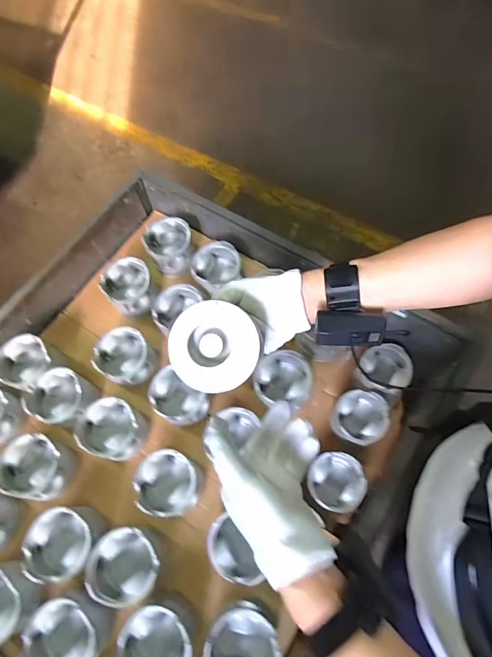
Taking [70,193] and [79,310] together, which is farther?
[70,193]

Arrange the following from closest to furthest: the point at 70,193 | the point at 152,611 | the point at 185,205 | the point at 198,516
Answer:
the point at 152,611 < the point at 198,516 < the point at 185,205 < the point at 70,193

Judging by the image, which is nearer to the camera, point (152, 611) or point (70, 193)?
point (152, 611)

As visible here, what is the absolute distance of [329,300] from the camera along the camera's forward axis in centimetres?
41.8

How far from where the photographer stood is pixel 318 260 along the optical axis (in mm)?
691

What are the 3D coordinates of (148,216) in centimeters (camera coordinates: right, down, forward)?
(-21.9, -25.0, 86.5)

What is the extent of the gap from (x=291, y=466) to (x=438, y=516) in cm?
14.0

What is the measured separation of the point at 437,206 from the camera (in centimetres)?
174.7

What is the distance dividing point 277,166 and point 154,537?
1.605m

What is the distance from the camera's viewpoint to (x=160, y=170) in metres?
1.628

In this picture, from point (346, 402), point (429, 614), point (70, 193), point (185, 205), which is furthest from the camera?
point (70, 193)

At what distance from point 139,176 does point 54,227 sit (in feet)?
3.493

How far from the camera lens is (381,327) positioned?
1.282 ft

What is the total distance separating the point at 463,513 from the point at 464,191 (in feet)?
5.777

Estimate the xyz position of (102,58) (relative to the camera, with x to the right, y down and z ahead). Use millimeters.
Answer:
(-695, -1306, 1871)

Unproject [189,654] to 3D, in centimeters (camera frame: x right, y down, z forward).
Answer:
(-7.1, 40.8, 48.3)

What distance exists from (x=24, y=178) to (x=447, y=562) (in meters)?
1.852

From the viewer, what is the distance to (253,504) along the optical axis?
32.2cm

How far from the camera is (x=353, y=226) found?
149.2 cm

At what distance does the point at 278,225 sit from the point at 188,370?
128.5cm

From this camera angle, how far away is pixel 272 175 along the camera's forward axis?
181.2 cm

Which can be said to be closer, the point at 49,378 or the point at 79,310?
the point at 49,378

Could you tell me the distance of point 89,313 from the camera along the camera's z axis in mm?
769
